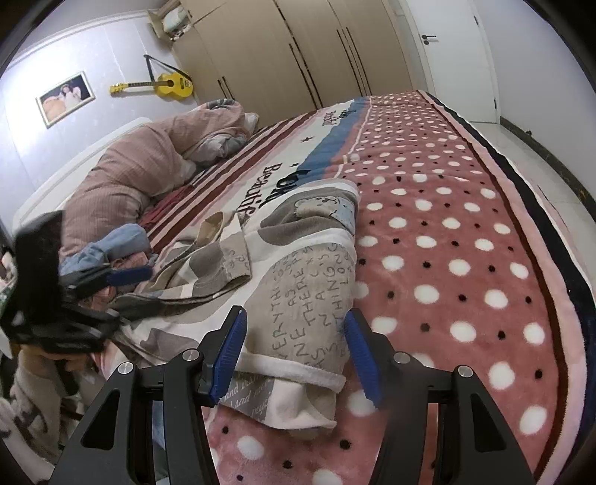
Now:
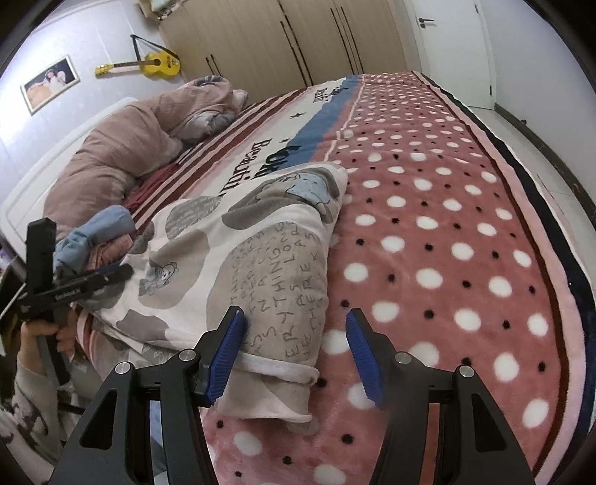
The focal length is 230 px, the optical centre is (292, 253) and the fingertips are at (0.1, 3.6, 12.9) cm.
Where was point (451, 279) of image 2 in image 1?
[447, 294]
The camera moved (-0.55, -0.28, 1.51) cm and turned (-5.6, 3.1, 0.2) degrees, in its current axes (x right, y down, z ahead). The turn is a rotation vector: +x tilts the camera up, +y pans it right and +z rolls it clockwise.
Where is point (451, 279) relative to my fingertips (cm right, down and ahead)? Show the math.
In image 1: (447, 294)
Lens distortion: large, but it mostly cancels out here
With the camera's turn undone = (447, 294) rotated by (5.6, -3.1, -0.2) degrees = (428, 270)
Disparity in x = 428 − 451 = -23 px
Pixels from centre = 428 − 292 = 136 px
Depth = (focal length × move right − pixels from centre × move ahead) ÷ disparity = (230 × (-0.55) − 136 × 1.51) ÷ (-23) = (-126.5 − 205.36) ÷ (-23) = -331.86 ÷ (-23) = 14.4 cm
Right of the camera ≈ 12.1 cm
Down from the camera ≈ 2.0 cm
Offset = (right, down, depth) − fingertips = (12.1, 2.0, 14.4) − (0.1, 3.6, 12.9) = (12.0, -1.6, 1.5) cm
Is that point where the fingertips would close? no
